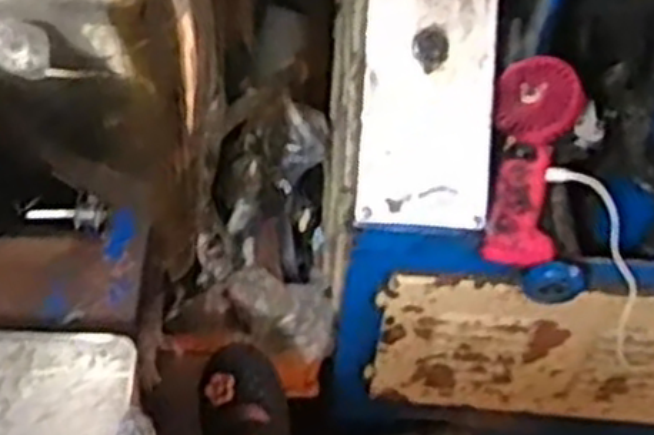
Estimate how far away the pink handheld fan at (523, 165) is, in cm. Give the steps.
Edge pixels: (548, 55), (507, 266)
Physical size ≈ 21.4 cm
Size in the image = √((548 − 507)² + (266 − 55)²) = 215 px
Focal length ≈ 1000 px
Depth = focal length × physical size ÷ size in the image = 1000 × 21.4 ÷ 215 = 99.5 cm
